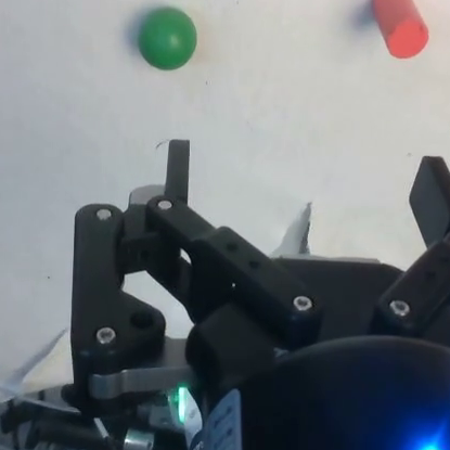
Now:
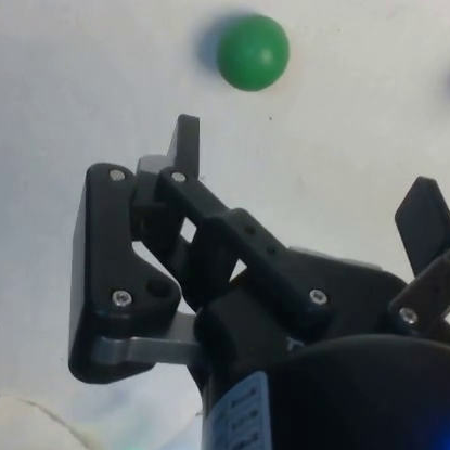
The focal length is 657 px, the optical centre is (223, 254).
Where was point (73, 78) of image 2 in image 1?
[43, 82]
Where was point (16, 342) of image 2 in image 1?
[67, 288]
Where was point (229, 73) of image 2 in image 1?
[151, 59]
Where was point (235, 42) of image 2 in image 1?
[147, 35]
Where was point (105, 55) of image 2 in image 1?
[62, 60]
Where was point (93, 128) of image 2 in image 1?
[71, 116]
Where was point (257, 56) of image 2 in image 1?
[167, 43]
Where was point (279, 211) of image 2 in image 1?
[240, 154]
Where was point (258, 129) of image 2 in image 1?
[200, 92]
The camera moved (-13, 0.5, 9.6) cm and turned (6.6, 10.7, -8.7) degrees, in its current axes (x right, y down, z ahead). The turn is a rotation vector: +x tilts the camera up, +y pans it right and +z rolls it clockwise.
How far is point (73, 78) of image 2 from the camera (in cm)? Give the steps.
In image 1: (43, 82)
Lens distortion: small
Corrected for the turn = (43, 82) rotated by (-6.6, -10.7, 8.7) degrees = (-66, 116)
Parallax in x = -66 - 73 = -139 px
Pixels from centre = -66 - 223 = -289 px
Depth = (focal length * move right - pixels from centre * move ahead) / parallax = (657 * (-13) - (-289) * 9.6) / (-139) = (-8541 - (-2774.4)) / (-139) = -5766.6 / (-139) = 41.5 cm
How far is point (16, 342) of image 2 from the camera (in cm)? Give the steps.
In image 1: (67, 288)
Lens distortion: small
Corrected for the turn = (67, 288) rotated by (-6.6, -10.7, 8.7) degrees = (-82, 334)
Parallax in x = -82 - 16 = -98 px
Pixels from centre = -82 - 223 = -305 px
Depth = (focal length * move right - pixels from centre * move ahead) / parallax = (657 * (-13) - (-305) * 9.6) / (-98) = (-8541 - (-2928)) / (-98) = -5613 / (-98) = 57.3 cm
